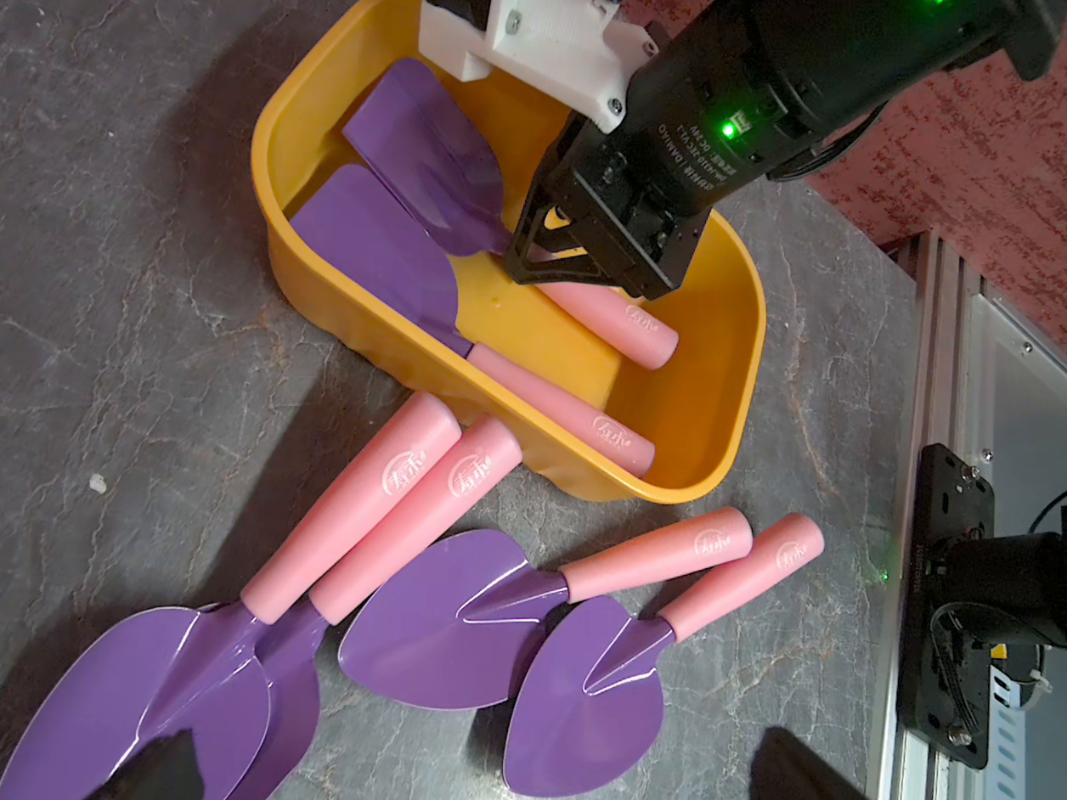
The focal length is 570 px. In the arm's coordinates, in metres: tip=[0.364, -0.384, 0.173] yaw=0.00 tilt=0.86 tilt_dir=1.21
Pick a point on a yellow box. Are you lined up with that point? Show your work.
Yellow box: pixel (710, 407)
Spot straight below the gripper: (325, 687)
Gap right in the image ≈ 0.178 m
Gap up in the image ≈ 0.122 m
Image right, in the arm's axes = (cos(yaw), sin(yaw)) = (cos(0.00), sin(0.00)) = (1.000, 0.000)
Image up, in the arm's axes = (-sin(yaw), cos(yaw)) = (0.000, 1.000)
Move = gap right × image right + gap up × image up = 0.178 × (1.000, 0.000) + 0.122 × (0.000, 1.000) = (0.178, 0.122) m
Goal = tip + move = (0.364, -0.384) + (0.178, 0.122) = (0.542, -0.262) m
Distance to move = √(0.178² + 0.122²) = 0.216 m
Lined up (within 0.02 m)? 0.216 ≥ 0.02, so no
